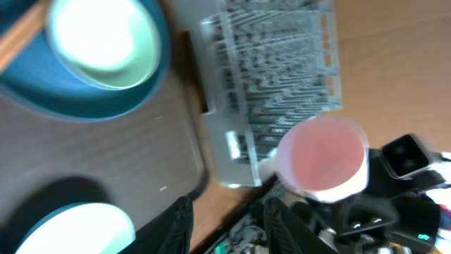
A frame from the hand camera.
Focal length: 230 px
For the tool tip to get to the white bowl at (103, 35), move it 16.0 centimeters to the left, 5.0 centimeters up and 24.6 centimeters forward.
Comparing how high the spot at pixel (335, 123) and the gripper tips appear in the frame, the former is higher.
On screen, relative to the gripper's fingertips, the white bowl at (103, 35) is higher.
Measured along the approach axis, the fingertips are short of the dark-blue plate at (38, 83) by 18.0 centimeters.
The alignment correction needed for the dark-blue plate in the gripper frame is 21.3 centimeters to the left and 0.4 centimeters up.
